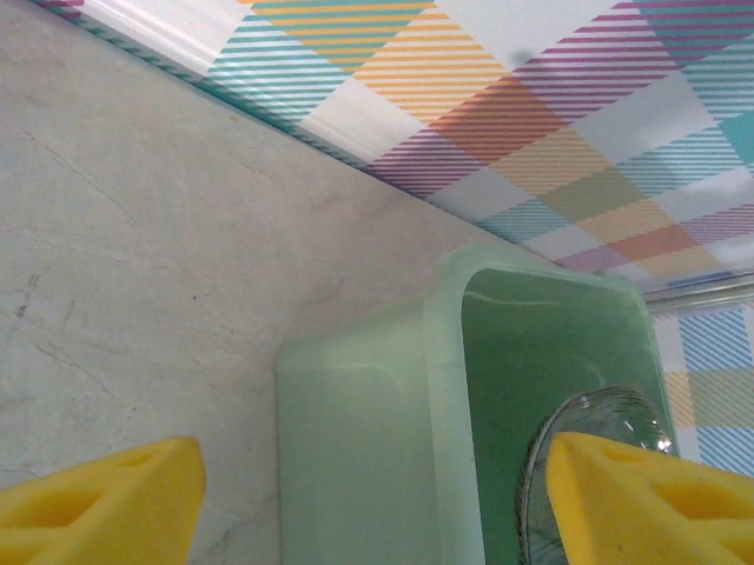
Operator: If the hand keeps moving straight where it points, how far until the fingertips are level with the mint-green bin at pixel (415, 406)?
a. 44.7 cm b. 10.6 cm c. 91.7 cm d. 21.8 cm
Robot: b. 10.6 cm
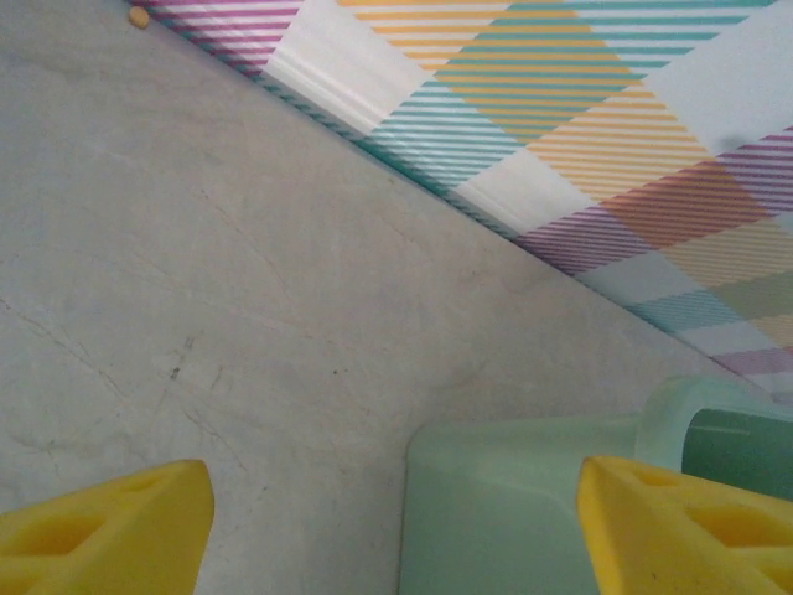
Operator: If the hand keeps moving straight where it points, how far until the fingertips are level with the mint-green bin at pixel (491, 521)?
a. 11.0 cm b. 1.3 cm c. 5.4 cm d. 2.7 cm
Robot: a. 11.0 cm
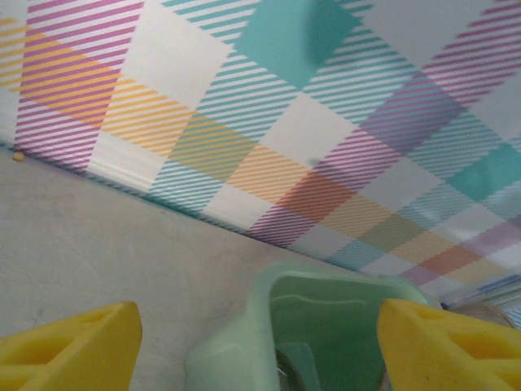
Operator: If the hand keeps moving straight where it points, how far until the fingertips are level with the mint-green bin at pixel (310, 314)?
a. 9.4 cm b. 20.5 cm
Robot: b. 20.5 cm
